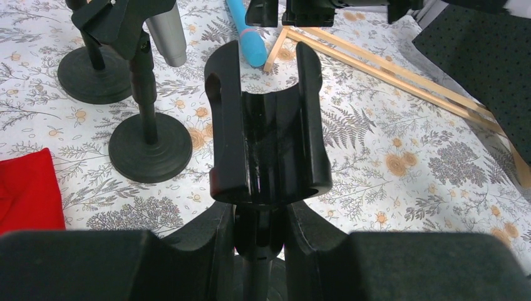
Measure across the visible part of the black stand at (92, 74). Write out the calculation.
Actual size ≈ 11.0 cm
Endpoints: (65, 56), (126, 97)
Size in the image = √((126 − 65)² + (97 − 56)²) = 73 px
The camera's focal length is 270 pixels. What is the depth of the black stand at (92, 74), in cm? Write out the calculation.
Depth = focal length × actual size / size in the image = 270 × 11.0 / 73 = 40.7 cm
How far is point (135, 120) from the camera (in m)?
0.378
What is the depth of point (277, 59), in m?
0.553
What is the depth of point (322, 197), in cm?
41.8
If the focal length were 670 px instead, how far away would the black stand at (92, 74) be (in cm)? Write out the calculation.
Depth = focal length × actual size / size in the image = 670 × 11.0 / 73 = 101.0 cm
